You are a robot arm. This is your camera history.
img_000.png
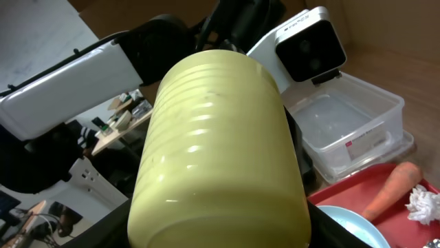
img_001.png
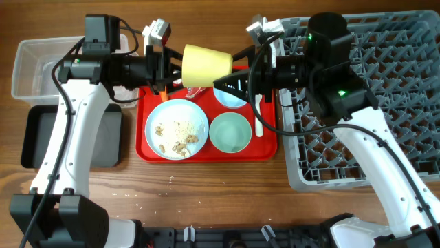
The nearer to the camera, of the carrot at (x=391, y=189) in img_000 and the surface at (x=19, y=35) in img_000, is the carrot at (x=391, y=189) in img_000.
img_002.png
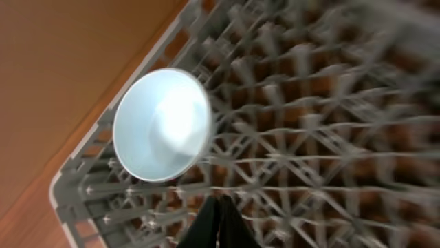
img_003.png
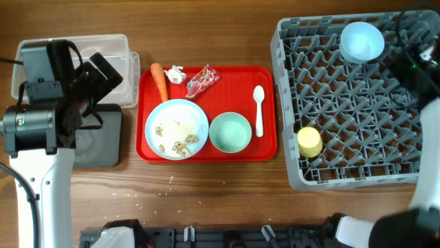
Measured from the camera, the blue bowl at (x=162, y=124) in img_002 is 28 cm away.
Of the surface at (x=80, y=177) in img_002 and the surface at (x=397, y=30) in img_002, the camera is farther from the surface at (x=80, y=177) in img_002.
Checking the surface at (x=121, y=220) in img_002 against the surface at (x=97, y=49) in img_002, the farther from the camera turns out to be the surface at (x=97, y=49) in img_002.
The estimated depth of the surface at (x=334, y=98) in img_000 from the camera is 66 cm.
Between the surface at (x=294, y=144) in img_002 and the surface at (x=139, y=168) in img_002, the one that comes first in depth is the surface at (x=139, y=168) in img_002.
